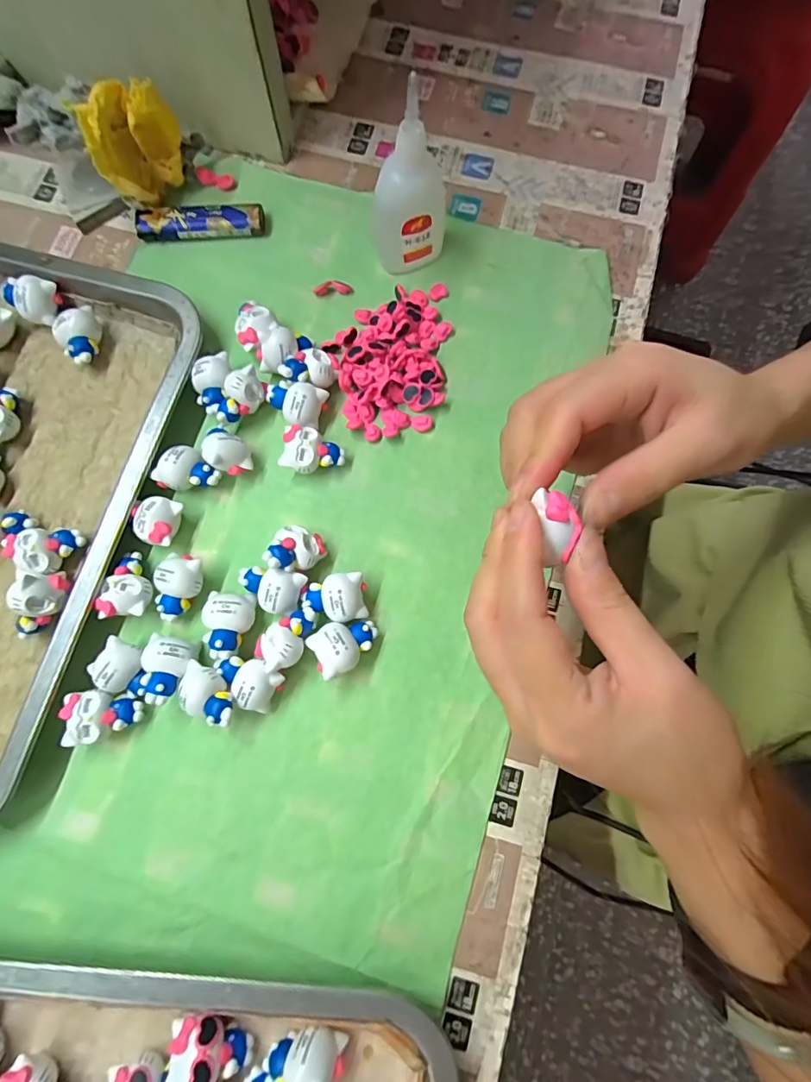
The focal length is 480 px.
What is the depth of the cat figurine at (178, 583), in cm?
25.5
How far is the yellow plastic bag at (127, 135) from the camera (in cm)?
28.8
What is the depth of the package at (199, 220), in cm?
31.3
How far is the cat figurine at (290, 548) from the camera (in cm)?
25.6
